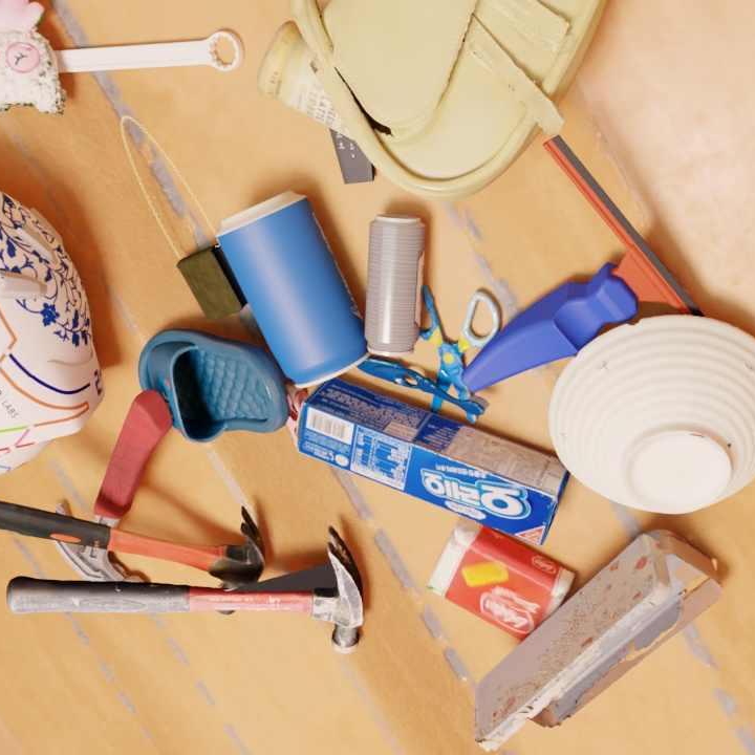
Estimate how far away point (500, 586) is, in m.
0.828
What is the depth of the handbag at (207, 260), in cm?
80.5
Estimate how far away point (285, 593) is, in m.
0.879
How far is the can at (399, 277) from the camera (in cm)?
75.7
